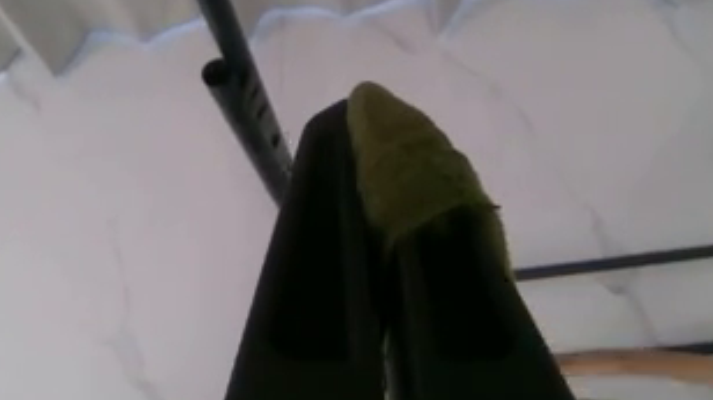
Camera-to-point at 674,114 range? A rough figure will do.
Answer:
1.3 meters
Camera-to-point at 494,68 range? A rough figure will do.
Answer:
1.4 meters
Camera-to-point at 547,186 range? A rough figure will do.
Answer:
1.3 meters
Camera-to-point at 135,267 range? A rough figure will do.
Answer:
1.3 meters
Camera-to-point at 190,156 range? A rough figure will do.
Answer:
1.4 meters
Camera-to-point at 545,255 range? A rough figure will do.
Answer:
1.2 meters
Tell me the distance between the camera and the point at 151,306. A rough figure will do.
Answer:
1.3 meters
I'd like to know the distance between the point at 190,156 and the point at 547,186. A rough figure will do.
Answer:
0.6 meters
